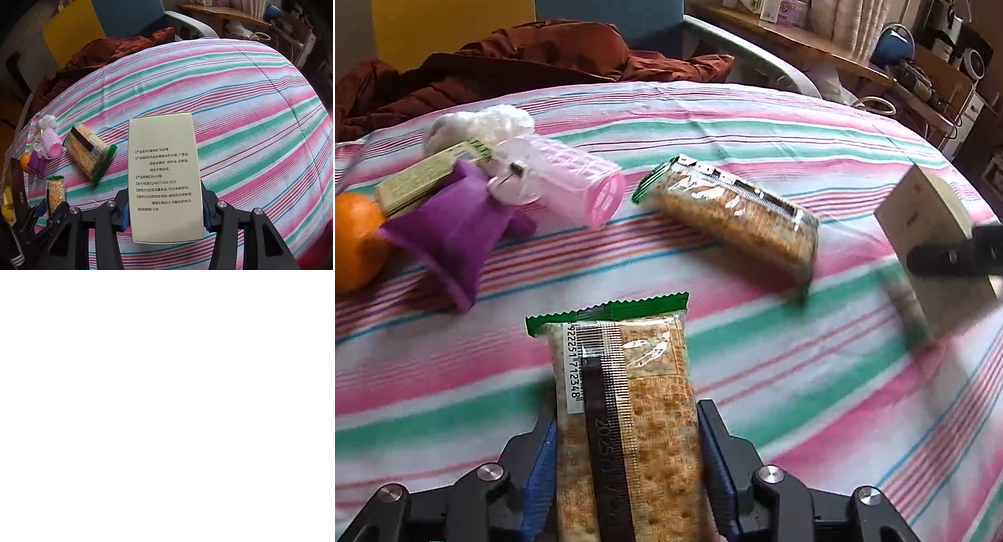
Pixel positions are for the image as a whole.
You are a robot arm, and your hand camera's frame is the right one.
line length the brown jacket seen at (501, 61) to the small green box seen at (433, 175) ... 28 centimeters
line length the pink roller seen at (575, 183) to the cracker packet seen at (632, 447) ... 12 centimeters
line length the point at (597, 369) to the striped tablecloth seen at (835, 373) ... 12 centimeters
